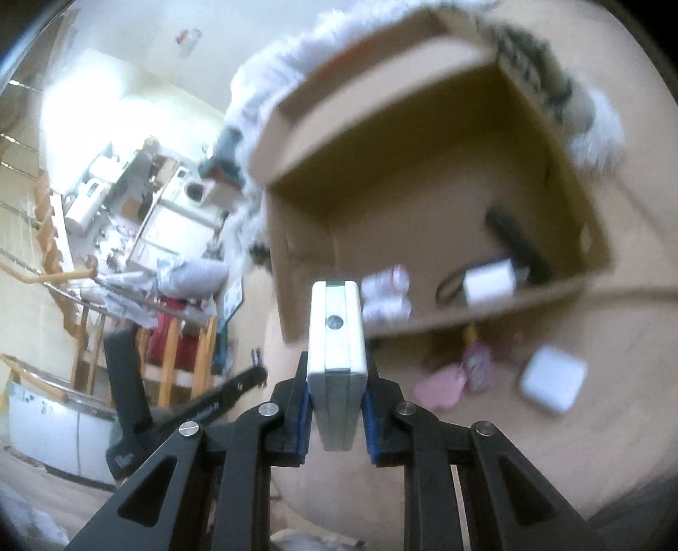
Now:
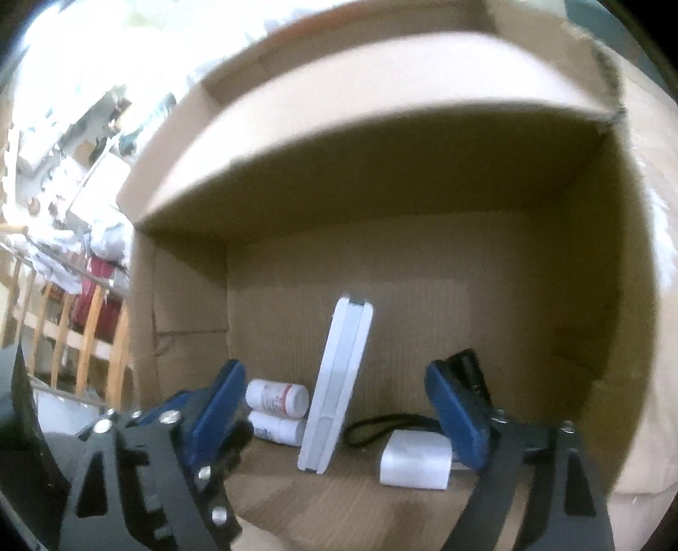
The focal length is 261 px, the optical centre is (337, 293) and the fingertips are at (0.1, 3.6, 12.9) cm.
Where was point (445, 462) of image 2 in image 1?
[508, 270]
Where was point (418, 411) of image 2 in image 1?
[480, 262]
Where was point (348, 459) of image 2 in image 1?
[444, 310]
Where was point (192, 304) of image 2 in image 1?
[310, 239]
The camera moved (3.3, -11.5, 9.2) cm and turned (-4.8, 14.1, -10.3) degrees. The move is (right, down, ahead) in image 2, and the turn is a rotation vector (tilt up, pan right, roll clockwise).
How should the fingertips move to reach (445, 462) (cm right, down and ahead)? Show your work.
Match in image 1: (508, 270)
Lens distortion: too large to triangulate
Estimated depth: about 12.2 cm
Right of the camera: about 6.4 cm
Down from the camera: about 10.1 cm
Offset = (right, down, depth) - fingertips = (6.4, 10.1, 12.2) - (0.1, 3.6, 12.9) = (6.3, 6.5, -0.7) cm
Is that point where the fingertips would close? no
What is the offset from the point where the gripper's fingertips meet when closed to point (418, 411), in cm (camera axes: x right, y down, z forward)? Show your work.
Match in image 1: (480, 262)
Lens distortion: too large to triangulate
Estimated depth: about 16.7 cm
Right of the camera: about 5.8 cm
Down from the camera: about 8.4 cm
Offset = (right, down, depth) - fingertips = (5.8, 8.4, 16.7) - (0.1, 3.6, 12.9) = (5.7, 4.8, 3.8) cm
Is that point where the fingertips would close? no
